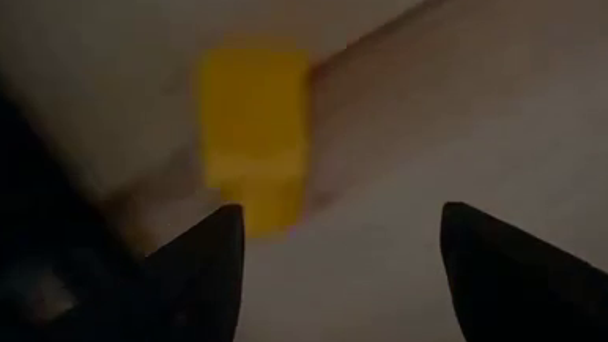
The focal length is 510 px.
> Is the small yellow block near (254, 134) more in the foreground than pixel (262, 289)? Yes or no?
Yes
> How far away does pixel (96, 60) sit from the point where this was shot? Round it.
The depth is 17 cm.
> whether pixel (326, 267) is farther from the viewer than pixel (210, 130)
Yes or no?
Yes
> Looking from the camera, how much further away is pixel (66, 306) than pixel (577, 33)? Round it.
4 cm.
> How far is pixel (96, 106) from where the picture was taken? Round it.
That's 18 cm.
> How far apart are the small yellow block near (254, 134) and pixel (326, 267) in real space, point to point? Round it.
Just about 7 cm.
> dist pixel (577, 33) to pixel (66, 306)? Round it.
It comes to 21 cm.
